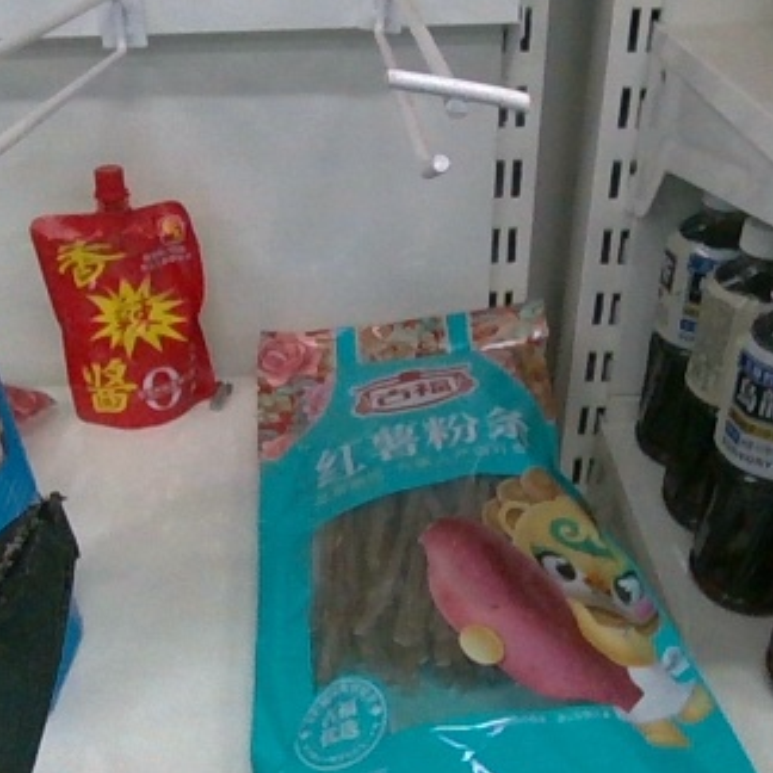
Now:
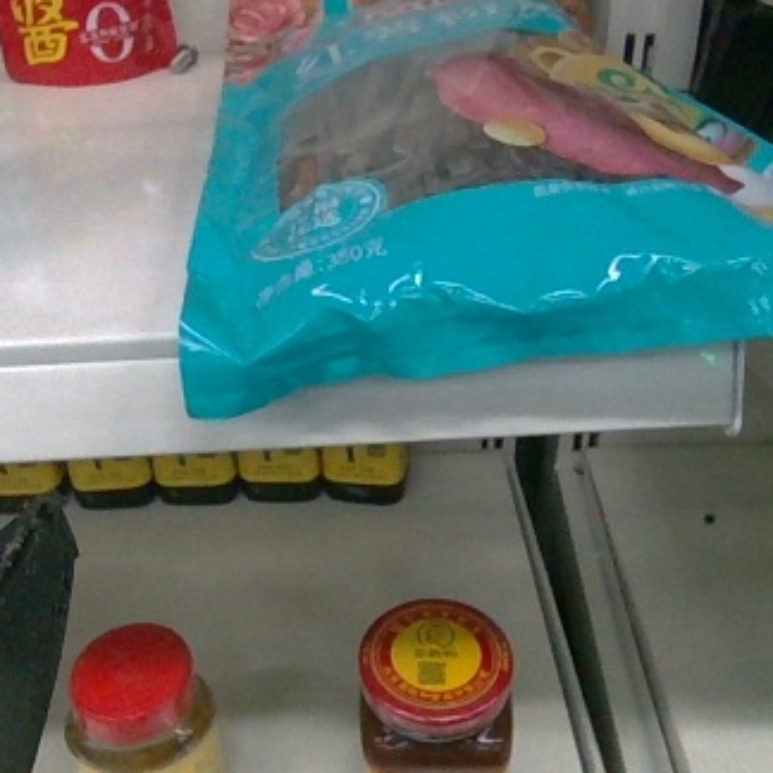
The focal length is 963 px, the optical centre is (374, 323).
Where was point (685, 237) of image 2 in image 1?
[594, 771]
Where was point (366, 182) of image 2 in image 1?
[375, 684]
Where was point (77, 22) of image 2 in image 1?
[136, 384]
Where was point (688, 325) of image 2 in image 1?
out of view
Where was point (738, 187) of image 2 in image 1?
[638, 697]
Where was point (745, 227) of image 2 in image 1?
[637, 755]
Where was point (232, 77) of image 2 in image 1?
[265, 447]
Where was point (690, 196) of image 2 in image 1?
[601, 723]
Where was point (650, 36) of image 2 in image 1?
[608, 354]
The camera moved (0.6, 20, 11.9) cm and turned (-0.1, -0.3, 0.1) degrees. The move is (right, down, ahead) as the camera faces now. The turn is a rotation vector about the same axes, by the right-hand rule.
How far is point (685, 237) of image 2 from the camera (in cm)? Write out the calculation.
Match in image 1: (594, 771)
Lens distortion: small
With the camera's turn undone = (594, 771) rotated by (0.1, 0.3, -0.1) degrees = (600, 769)
Disparity in y = 769 − 237 = 532 px
Pixels from centre = 769 − 323 = 446 px
Depth = (focal length × move down − pixels from centre × move ahead) ÷ disparity = (963 × 20 − 446 × 11.9) ÷ 532 = (19260 − 5307.4) ÷ 532 = 13952.6 ÷ 532 = 26.2 cm
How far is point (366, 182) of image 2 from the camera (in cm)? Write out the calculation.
Match in image 1: (375, 684)
Lens distortion: small
With the camera's turn undone = (375, 684) rotated by (0.1, 0.3, -0.1) degrees = (381, 682)
Disparity in y = 682 − 182 = 500 px
Pixels from centre = 682 − 323 = 359 px
Depth = (focal length × move down − pixels from centre × move ahead) ÷ disparity = (963 × 20 − 359 × 11.9) ÷ 500 = (19260 − 4272.1) ÷ 500 = 14987.9 ÷ 500 = 30.0 cm
